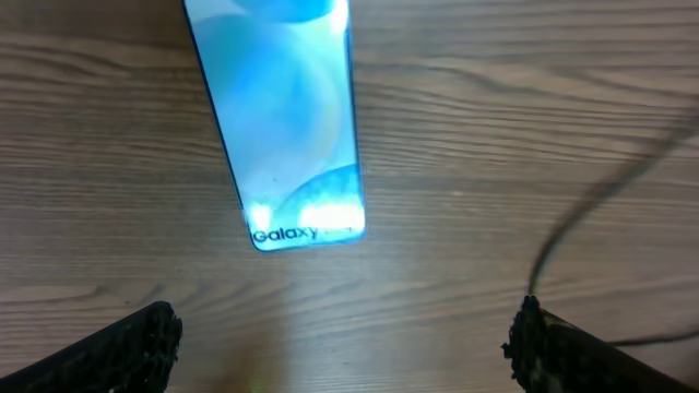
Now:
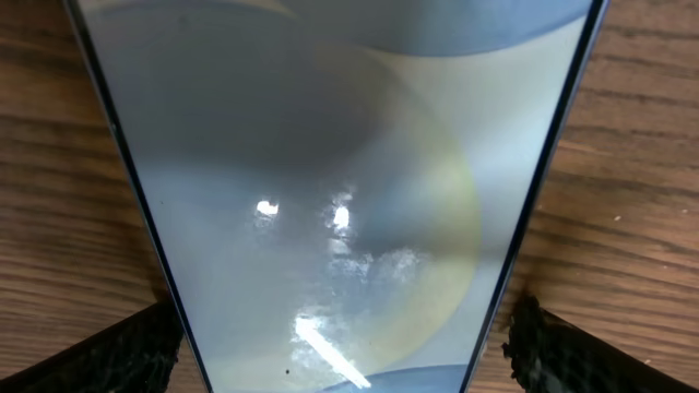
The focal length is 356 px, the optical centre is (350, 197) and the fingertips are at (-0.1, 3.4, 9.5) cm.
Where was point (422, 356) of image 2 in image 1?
[334, 161]
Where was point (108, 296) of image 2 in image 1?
[189, 154]
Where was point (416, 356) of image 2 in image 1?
[331, 161]
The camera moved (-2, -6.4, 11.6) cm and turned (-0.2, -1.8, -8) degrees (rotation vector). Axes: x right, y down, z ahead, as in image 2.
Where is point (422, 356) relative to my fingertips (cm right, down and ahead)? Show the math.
In image 1: (334, 161)
Lens distortion: small
Without the rotation = (334, 161) rotated by (0.2, 1.8, 8) degrees = (350, 159)
Parallax in y = 159 - 356 = -197 px
Pixels from centre = 159 - 197 = -38 px
Depth = (focal length * move down - pixels from centre * move ahead) / parallax = (356 * (-6.4) - (-38) * 11.6) / (-197) = (-2278.4 - (-440.8)) / (-197) = -1837.6 / (-197) = 9.3 cm
Right of the camera = (x - centre x) * depth / focal length = (422 - 350) * 9.3 / 356 = 1.9 cm
Down from the camera = (y - centre y) * depth / focal length = (356 - 197) * 9.3 / 356 = 4.2 cm
From the fingertips = (right, down, depth) - fingertips = (1.9, 4.2, 9.3) - (-0.1, 3.4, 9.5) = (2.0, 0.8, -0.2) cm
Would closing now pinch that exact spot? yes
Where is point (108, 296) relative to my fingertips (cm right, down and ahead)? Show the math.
In image 1: (189, 154)
Lens distortion: small
Without the rotation = (189, 154) rotated by (0.2, 1.8, 8) degrees = (210, 132)
Parallax in y = 132 - 296 = -164 px
Pixels from centre = 132 - 197 = -65 px
Depth = (focal length * move down - pixels from centre * move ahead) / parallax = (356 * (-6.4) - (-65) * 11.6) / (-164) = (-2278.4 - (-754)) / (-164) = -1524.4 / (-164) = 9.3 cm
Right of the camera = (x - centre x) * depth / focal length = (108 - 350) * 9.3 / 356 = -6.3 cm
Down from the camera = (y - centre y) * depth / focal length = (296 - 197) * 9.3 / 356 = 2.6 cm
From the fingertips = (right, down, depth) - fingertips = (-6.3, 2.6, 9.3) - (-0.1, 3.4, 9.5) = (-6.2, -0.8, -0.2) cm
Would closing now pinch that exact spot? no
